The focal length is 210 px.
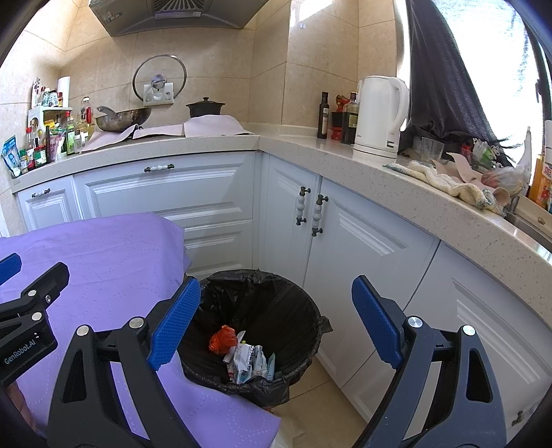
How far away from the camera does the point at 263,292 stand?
44.0 cm

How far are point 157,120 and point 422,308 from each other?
1.451m

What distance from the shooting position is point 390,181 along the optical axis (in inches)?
12.41

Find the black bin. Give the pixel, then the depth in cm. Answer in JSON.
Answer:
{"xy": [310, 310], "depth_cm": 36.6}

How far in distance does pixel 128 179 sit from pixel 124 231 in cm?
36.8

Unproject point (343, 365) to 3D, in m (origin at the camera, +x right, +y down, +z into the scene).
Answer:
(0.213, 0.457, 0.548)

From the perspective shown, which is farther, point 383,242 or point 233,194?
point 233,194

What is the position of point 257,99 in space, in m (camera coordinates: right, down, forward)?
(-0.112, -0.724, 1.096)

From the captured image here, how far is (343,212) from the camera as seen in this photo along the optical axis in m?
0.488

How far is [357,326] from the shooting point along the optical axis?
1.570ft

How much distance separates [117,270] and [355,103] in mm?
944

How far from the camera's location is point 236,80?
1.114 meters

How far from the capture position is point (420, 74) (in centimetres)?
62.3

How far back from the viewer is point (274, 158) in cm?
76.8

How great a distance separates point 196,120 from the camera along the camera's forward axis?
81.8cm

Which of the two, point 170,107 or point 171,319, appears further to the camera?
point 170,107

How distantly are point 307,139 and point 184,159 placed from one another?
0.472m

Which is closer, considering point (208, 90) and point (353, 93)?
point (353, 93)
